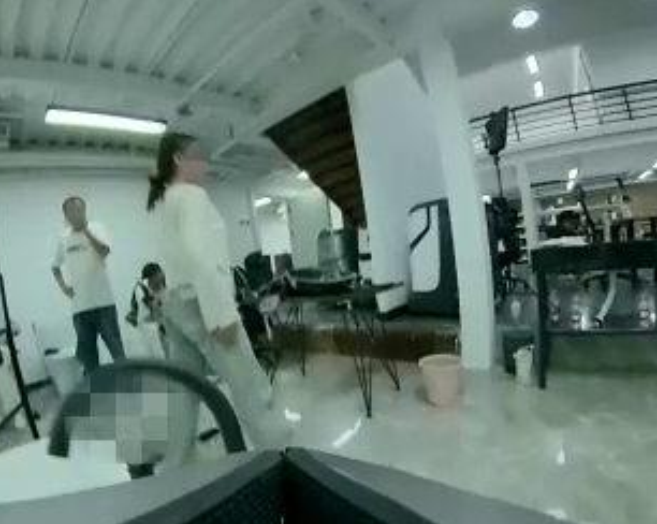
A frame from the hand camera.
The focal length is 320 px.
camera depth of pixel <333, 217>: 537 cm
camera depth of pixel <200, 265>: 109 cm
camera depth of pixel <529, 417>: 149 cm
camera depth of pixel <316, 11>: 224 cm
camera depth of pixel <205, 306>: 108 cm
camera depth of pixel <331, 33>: 253 cm
